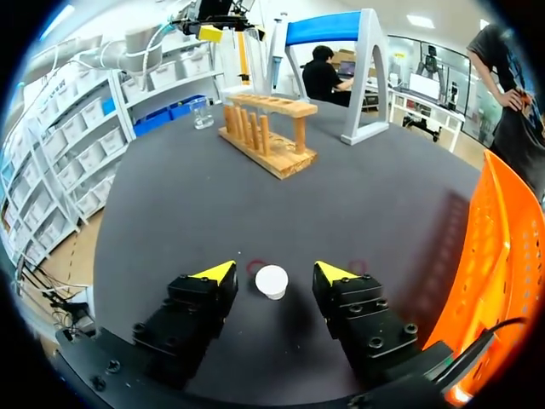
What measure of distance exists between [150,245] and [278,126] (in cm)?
34.0

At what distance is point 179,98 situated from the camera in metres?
1.806

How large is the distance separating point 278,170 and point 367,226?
12.8 centimetres

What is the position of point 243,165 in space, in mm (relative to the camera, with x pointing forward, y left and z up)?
(270, 49, 51)

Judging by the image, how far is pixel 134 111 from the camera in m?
1.508

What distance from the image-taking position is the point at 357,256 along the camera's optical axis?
14.1 centimetres

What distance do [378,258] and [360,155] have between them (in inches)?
7.18

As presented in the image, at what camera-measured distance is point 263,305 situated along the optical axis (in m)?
0.121

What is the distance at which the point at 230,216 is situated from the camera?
19.4cm

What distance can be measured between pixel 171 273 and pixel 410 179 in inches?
12.71

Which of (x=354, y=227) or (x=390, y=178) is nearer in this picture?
(x=354, y=227)

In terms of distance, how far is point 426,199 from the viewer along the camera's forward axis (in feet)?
0.576

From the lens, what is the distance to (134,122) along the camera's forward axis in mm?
1521

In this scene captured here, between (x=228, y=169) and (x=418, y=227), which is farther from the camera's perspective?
(x=228, y=169)

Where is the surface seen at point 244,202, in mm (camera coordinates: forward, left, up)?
(208, 37, -4)

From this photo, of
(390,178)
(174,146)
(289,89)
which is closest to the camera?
(390,178)

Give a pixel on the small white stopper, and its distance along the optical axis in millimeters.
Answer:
(271,282), 110 millimeters

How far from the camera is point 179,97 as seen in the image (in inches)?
70.84
